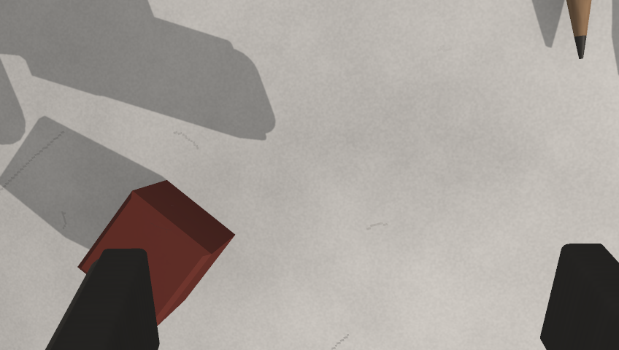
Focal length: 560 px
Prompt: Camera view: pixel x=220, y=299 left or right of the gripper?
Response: left

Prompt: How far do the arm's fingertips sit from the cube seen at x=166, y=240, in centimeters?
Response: 5.2 cm

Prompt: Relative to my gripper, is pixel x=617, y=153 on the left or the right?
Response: right

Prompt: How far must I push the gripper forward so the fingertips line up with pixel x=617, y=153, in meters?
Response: 0.046 m

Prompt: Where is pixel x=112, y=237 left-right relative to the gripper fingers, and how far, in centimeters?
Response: 5.1 cm left

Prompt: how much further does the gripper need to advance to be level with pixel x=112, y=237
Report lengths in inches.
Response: 1.4 in

